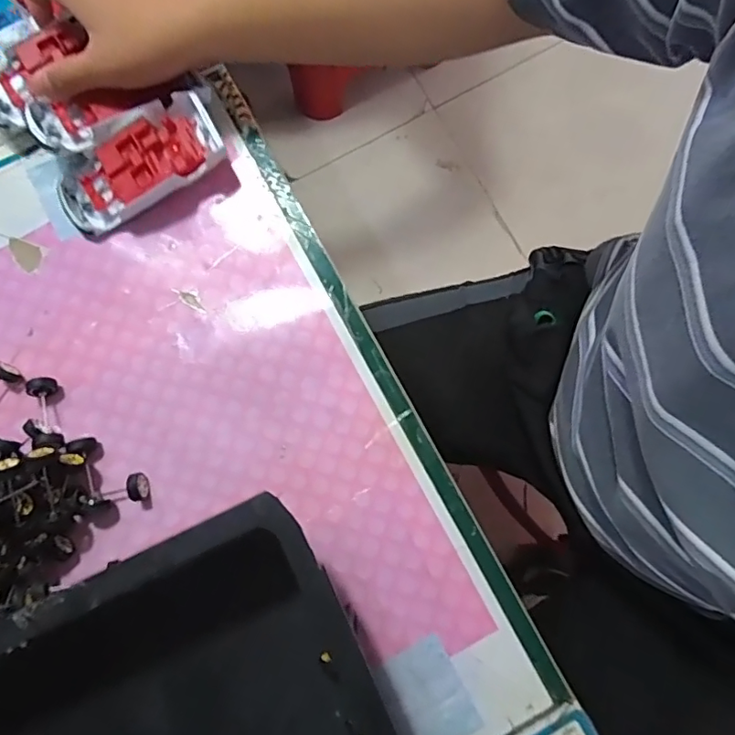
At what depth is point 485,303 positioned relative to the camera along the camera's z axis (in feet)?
1.726

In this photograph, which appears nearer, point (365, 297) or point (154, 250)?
point (154, 250)

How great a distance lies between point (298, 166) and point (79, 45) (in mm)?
795

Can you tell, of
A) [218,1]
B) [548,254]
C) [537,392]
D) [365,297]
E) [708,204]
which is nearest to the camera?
[708,204]

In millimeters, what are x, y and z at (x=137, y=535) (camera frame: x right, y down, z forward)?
(-166, 121, 382)

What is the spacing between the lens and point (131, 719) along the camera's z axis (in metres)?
0.357

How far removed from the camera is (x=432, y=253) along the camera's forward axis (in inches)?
46.81

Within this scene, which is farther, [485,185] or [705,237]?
[485,185]

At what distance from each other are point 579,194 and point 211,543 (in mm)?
1069

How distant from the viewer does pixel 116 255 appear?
41.1cm

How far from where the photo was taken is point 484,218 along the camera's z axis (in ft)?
3.872

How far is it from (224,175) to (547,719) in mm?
463

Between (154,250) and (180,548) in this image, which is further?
(154,250)

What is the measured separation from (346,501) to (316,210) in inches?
35.90

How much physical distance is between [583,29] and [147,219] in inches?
12.77

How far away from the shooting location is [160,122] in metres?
0.399

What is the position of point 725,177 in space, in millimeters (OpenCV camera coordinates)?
(142, -75, 210)

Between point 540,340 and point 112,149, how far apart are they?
0.380 m

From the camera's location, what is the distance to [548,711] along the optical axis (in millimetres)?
366

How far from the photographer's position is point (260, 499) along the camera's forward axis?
11.76 inches

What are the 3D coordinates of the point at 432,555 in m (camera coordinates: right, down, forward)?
(0.047, 0.136, 0.383)

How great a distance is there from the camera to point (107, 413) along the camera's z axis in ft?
1.305

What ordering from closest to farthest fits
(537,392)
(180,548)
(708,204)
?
(708,204), (180,548), (537,392)
